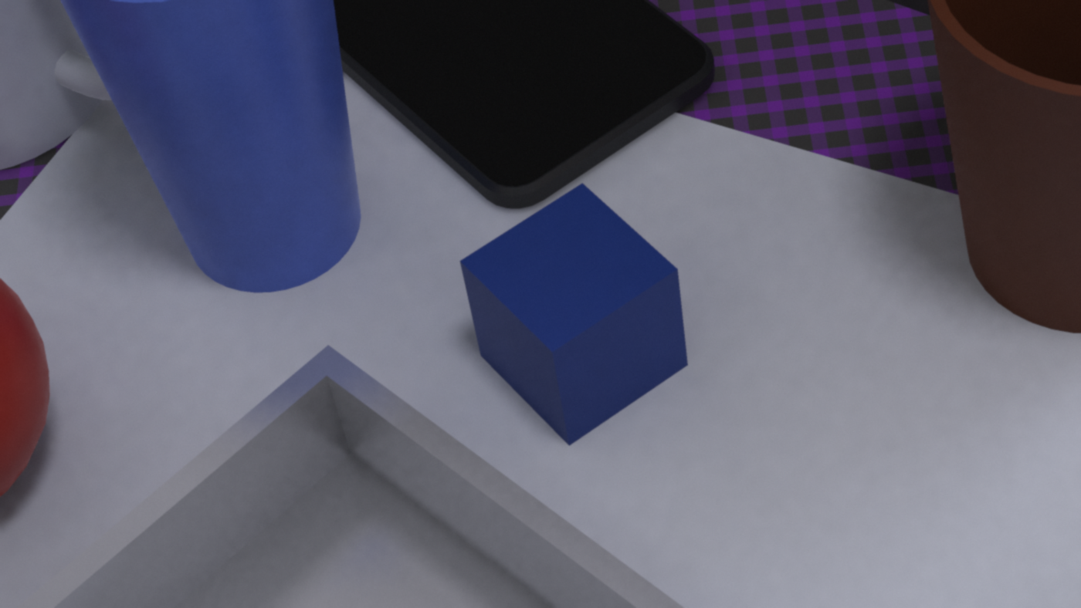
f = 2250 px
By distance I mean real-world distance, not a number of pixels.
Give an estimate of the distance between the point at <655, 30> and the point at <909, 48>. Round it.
approximately 3 inches
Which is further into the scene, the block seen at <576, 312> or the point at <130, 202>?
the point at <130, 202>
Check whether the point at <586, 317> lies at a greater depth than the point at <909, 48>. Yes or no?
no
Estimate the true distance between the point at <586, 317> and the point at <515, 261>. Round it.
approximately 1 inch
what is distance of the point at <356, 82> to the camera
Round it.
approximately 24 inches
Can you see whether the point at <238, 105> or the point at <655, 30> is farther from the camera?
the point at <655, 30>
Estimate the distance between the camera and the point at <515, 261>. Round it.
approximately 21 inches
